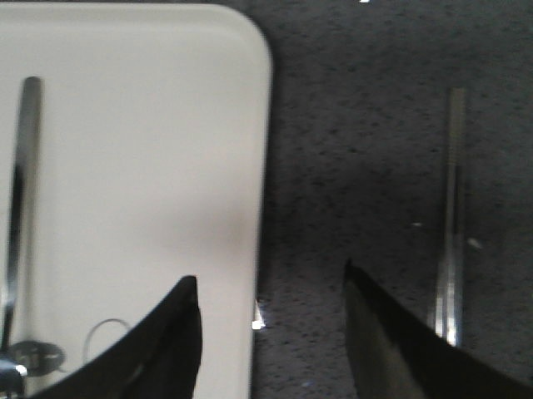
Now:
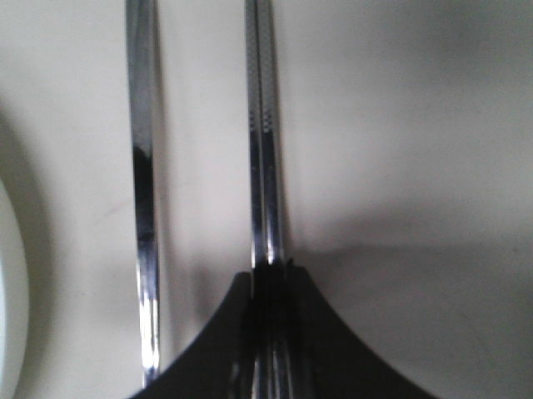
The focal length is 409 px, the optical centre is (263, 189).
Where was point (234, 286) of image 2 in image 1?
on the gripper
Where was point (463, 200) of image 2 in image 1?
[204, 213]
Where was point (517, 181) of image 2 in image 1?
[231, 203]
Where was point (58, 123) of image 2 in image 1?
out of view
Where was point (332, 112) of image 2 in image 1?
[136, 161]
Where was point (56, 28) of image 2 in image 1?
out of view
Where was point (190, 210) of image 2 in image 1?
[48, 216]
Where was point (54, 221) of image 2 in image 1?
out of view
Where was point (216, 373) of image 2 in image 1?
on the gripper
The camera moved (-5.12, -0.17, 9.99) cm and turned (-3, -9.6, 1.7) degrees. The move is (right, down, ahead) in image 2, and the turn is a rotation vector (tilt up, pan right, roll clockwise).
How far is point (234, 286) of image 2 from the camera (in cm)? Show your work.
In image 1: it moves with the camera, so can't triangulate
Estimated depth ≈ 10.2 cm
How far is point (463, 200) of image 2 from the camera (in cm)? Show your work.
In image 1: (204, 213)
Lens distortion: small
Without the rotation = (204, 213) rotated by (3, 9.6, -1.7) degrees = (273, 192)
Shift in x = 273 − 463 = -190 px
Pixels from centre = 273 − 263 = 10 px
Depth = (focal length × move right − pixels from centre × move ahead) ÷ shift = (409 × (-5.12) − 10 × 9.99) ÷ (-190) = (-2094.08 − 99.9) ÷ (-190) = -2193.98 ÷ (-190) = 11.5 cm
